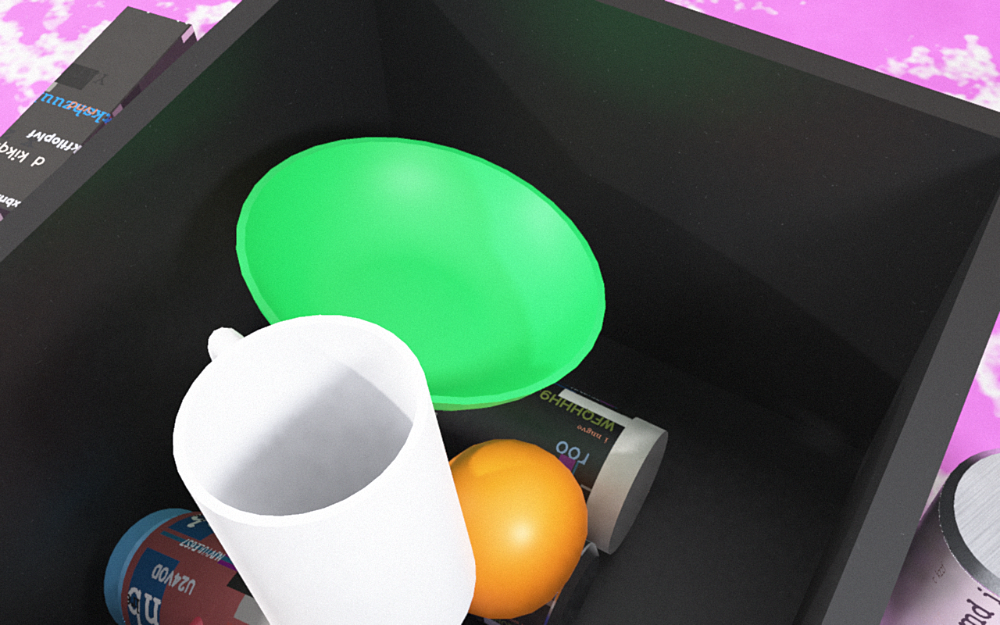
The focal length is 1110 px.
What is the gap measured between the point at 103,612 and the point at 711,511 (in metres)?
0.289

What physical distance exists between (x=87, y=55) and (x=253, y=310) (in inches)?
11.07

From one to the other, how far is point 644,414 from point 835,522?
0.351 feet

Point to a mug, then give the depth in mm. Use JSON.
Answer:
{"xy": [316, 451], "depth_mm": 373}

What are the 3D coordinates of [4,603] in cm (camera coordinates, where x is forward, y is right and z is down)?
(43.7, -19.5, 11.5)

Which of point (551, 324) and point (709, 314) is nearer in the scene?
point (551, 324)

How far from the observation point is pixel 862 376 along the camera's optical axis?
1.694 ft

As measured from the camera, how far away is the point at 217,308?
19.22 inches

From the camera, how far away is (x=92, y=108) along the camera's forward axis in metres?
0.668

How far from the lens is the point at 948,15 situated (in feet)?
2.494

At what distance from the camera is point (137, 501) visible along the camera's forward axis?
1.619ft

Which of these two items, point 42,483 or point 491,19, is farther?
point 491,19

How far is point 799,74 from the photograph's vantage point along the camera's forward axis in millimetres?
410

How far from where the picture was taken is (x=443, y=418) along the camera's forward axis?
512 mm

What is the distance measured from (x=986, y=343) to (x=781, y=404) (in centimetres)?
23.3

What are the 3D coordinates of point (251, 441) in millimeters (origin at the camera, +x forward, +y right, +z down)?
(349, -78, 41)

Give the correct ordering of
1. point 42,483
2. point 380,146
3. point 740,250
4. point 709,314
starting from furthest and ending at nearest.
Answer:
1. point 709,314
2. point 740,250
3. point 380,146
4. point 42,483

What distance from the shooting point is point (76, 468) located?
44.3 cm
